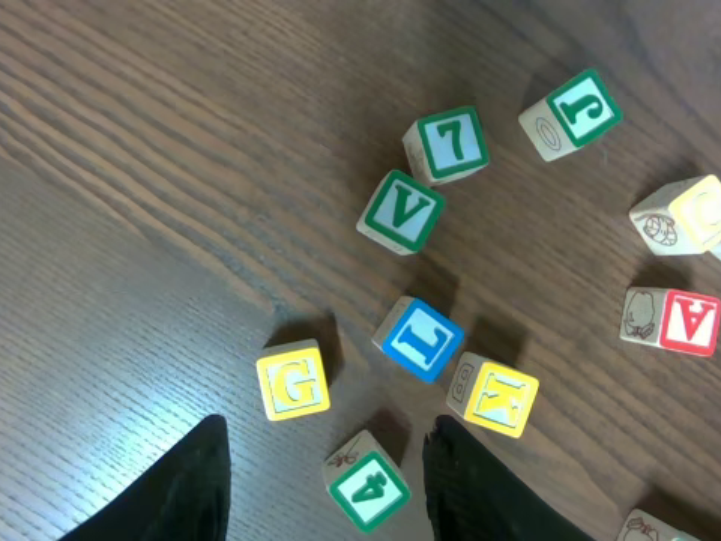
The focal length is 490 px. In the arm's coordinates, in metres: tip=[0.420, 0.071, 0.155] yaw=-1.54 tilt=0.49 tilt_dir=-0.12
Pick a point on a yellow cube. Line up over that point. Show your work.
Yellow cube: at (295, 391)
Where the gripper would land: (298, 352)
Offset right in the picture ≈ -0.002 m
Offset up in the picture ≈ -0.018 m
Picture right, in the arm's axes = (cos(yaw), sin(yaw)) = (cos(-1.54), sin(-1.54)) = (0.031, -1.000)
Picture up, in the arm's axes = (-sin(yaw), cos(yaw)) = (1.000, 0.031)
Move = offset right × picture right + offset up × picture up = -0.002 × (0.031, -1.000) + (-0.018) × (1.000, 0.031) = (-0.018, 0.001) m
Target = tip + move = (0.420, 0.071) + (-0.018, 0.001) = (0.402, 0.072) m
Length of the move = √((-0.018)² + 0.001²) = 0.018 m
Lined up before the move (within 0.02 m)? 0.018 < 0.02, so yes
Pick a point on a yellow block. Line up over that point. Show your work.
Yellow block: at (505, 388)
Where the gripper would land: (298, 352)
Offset right in the picture ≈ 0.098 m
Offset up in the picture ≈ -0.018 m
Picture right, in the arm's axes = (cos(yaw), sin(yaw)) = (cos(-1.54), sin(-1.54)) = (0.031, -1.000)
Picture up, in the arm's axes = (-sin(yaw), cos(yaw)) = (1.000, 0.031)
Move = offset right × picture right + offset up × picture up = 0.098 × (0.031, -1.000) + (-0.018) × (1.000, 0.031) = (-0.015, -0.099) m
Target = tip + move = (0.420, 0.071) + (-0.015, -0.099) = (0.405, -0.028) m
Length of the move = √((-0.015)² + (-0.099)²) = 0.100 m
Lined up before the move (within 0.02 m)? 0.100 ≥ 0.02, so no
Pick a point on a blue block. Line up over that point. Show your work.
Blue block: at (425, 338)
Where the gripper would land: (298, 352)
Offset right in the picture ≈ 0.059 m
Offset up in the picture ≈ 0.006 m
Picture right, in the arm's axes = (cos(yaw), sin(yaw)) = (cos(-1.54), sin(-1.54)) = (0.031, -1.000)
Picture up, in the arm's axes = (-sin(yaw), cos(yaw)) = (1.000, 0.031)
Move = offset right × picture right + offset up × picture up = 0.059 × (0.031, -1.000) + 0.006 × (1.000, 0.031) = (0.008, -0.059) m
Target = tip + move = (0.420, 0.071) + (0.008, -0.059) = (0.428, 0.012) m
Length of the move = √(0.008² + (-0.059)²) = 0.060 m
Lined up before the move (within 0.02 m)? 0.060 ≥ 0.02, so no
